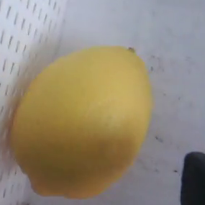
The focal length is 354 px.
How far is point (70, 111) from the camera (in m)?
0.134
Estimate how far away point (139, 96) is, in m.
0.138
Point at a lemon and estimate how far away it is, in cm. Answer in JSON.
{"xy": [83, 118], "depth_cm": 13.2}
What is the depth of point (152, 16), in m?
0.184
